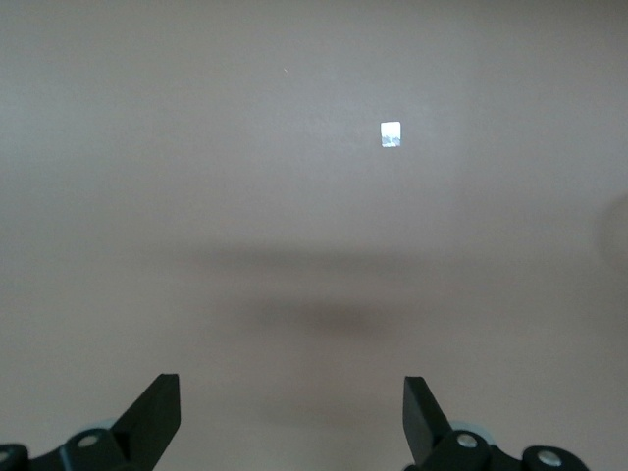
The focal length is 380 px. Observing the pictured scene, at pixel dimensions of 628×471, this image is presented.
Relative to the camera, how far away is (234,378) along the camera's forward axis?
57.0cm

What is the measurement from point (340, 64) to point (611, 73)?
1.118 feet

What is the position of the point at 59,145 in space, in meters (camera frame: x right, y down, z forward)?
(-0.360, -0.132, 0.527)

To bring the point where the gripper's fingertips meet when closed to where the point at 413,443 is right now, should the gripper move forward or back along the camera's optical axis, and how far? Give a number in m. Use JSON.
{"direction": "back", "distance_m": 0.033}

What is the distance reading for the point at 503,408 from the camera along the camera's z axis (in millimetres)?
553

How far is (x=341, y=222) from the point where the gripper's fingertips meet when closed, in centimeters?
37.1

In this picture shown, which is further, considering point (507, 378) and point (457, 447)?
point (507, 378)

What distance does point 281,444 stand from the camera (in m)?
0.583

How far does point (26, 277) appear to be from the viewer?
562 millimetres

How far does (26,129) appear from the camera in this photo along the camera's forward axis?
52.5 centimetres

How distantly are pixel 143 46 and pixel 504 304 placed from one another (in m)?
0.603

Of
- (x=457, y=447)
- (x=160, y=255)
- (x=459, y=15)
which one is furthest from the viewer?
(x=160, y=255)

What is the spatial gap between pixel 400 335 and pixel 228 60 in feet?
1.455

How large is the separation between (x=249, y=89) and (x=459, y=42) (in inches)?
10.84

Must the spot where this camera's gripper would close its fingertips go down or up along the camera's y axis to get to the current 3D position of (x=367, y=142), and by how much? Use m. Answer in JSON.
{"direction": "up", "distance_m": 0.191}

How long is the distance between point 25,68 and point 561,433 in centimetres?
91.6

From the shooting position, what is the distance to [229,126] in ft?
1.674

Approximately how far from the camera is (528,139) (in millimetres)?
492

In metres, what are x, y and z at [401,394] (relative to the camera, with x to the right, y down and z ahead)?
(0.125, 0.229, 0.558)

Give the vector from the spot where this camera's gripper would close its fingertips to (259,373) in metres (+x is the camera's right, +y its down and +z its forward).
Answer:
(-0.075, 0.137, 0.402)

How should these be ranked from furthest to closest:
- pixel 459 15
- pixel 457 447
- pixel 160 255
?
pixel 160 255, pixel 459 15, pixel 457 447

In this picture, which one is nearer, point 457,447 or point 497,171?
point 457,447

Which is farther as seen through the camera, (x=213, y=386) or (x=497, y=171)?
(x=213, y=386)

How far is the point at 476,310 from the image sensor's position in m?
0.532

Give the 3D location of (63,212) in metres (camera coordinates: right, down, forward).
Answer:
(-0.365, -0.039, 0.542)

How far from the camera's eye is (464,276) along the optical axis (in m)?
0.525

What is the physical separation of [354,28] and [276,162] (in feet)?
0.646
